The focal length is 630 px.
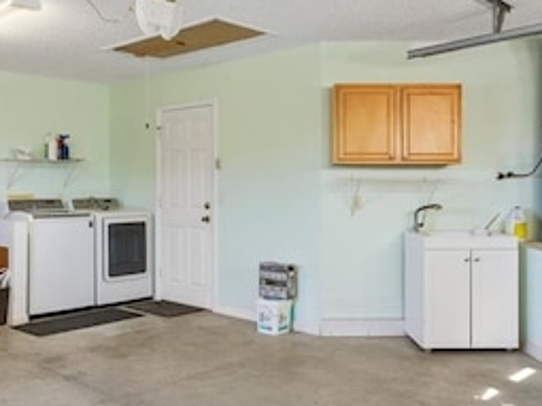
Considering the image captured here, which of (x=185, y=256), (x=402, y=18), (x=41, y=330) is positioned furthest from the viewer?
(x=185, y=256)

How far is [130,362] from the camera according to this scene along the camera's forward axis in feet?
14.8

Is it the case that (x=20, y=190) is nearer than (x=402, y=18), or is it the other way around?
(x=402, y=18)

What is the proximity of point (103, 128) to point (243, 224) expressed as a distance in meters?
2.48

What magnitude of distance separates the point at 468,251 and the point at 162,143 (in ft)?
11.3

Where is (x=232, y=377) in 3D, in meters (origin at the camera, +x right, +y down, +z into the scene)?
(-0.26, 1.16, 4.19)

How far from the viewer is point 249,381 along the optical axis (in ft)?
13.5

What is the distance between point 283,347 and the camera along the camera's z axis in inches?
194

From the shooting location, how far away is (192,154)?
21.0 ft

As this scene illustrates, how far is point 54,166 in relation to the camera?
695cm

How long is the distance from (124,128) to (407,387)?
4.55m

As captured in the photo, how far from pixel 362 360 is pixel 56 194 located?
410 centimetres

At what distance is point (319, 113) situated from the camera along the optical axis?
209 inches

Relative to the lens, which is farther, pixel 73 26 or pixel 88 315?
pixel 88 315

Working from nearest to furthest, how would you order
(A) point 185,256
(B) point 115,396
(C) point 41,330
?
(B) point 115,396 → (C) point 41,330 → (A) point 185,256

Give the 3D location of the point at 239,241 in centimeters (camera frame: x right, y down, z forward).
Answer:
(-32, 36, 597)

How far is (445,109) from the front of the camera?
16.5 ft

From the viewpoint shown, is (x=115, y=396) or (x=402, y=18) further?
(x=402, y=18)

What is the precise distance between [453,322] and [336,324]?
0.98 metres

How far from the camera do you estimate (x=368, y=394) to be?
12.7 ft

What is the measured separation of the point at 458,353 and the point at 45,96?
493 cm

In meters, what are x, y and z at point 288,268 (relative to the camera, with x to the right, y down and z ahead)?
(0.13, 0.56, 5.43)

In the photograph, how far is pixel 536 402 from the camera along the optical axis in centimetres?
377
